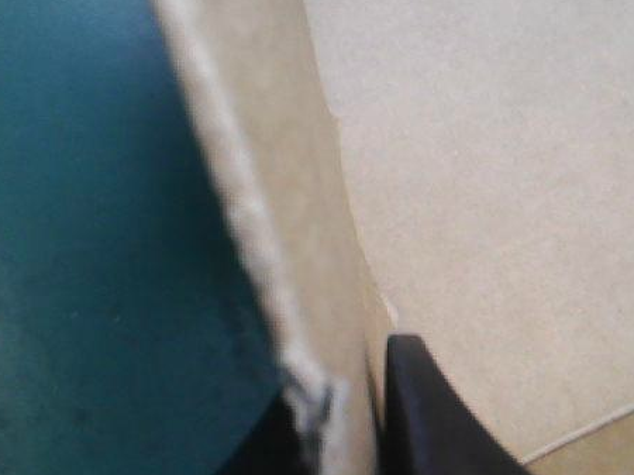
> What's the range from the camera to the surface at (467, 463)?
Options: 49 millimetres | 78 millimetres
78 millimetres
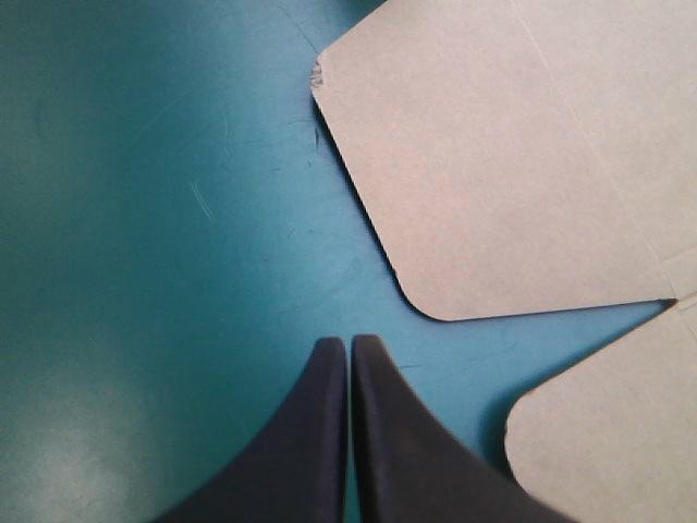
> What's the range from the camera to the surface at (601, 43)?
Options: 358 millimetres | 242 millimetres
242 millimetres
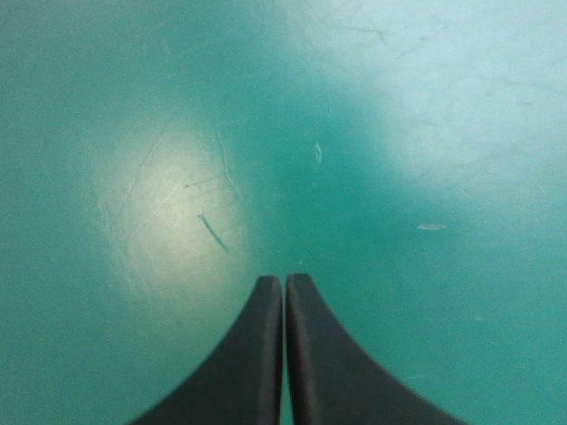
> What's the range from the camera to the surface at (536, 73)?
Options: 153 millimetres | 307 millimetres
153 millimetres
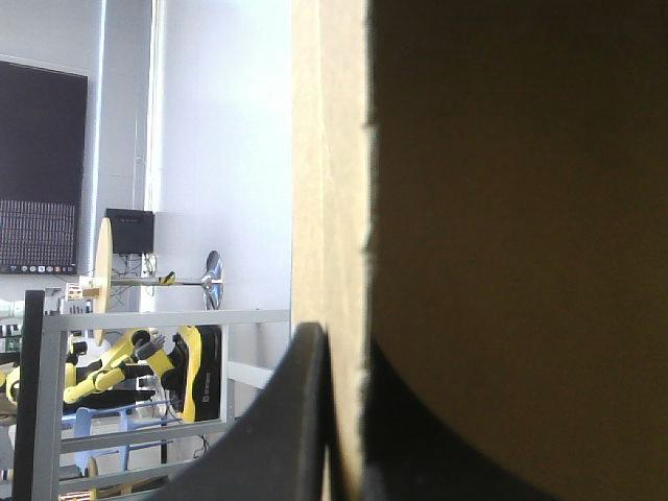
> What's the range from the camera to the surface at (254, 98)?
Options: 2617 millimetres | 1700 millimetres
2617 millimetres
